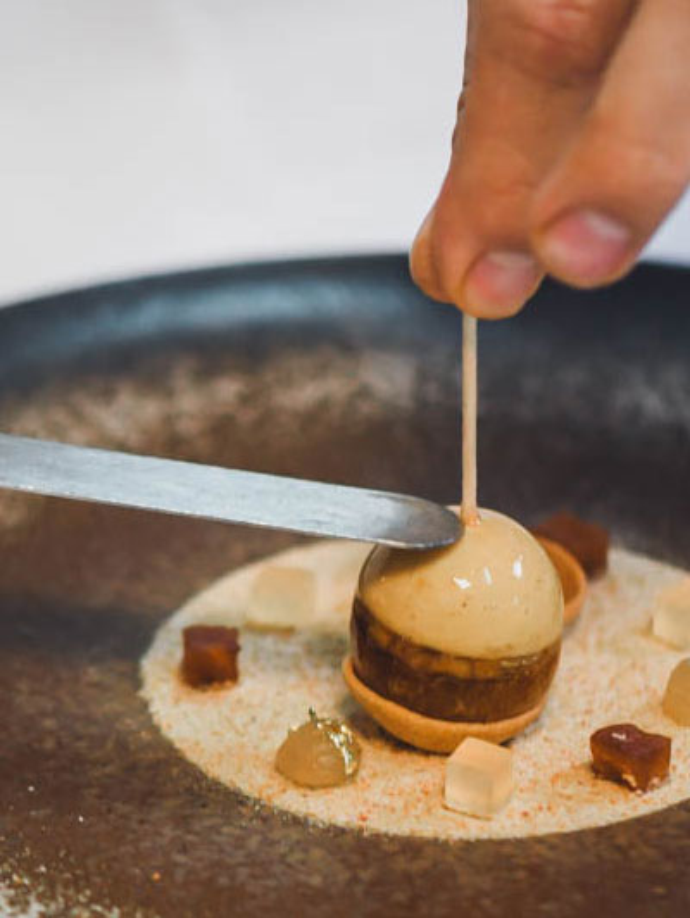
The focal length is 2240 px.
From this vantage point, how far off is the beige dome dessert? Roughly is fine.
Maybe 36 centimetres.

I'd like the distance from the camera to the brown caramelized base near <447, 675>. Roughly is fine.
About 36 centimetres.

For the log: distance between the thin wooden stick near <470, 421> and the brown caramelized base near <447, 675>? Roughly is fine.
The distance is about 4 centimetres.

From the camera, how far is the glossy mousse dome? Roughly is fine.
Its depth is about 36 centimetres.

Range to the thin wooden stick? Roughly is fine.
Its depth is about 36 centimetres.

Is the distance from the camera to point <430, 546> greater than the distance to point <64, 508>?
Nope

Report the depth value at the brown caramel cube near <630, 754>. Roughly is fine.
Depth: 36 centimetres.

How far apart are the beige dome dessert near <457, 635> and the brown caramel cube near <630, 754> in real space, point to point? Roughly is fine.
I'd say 3 centimetres.

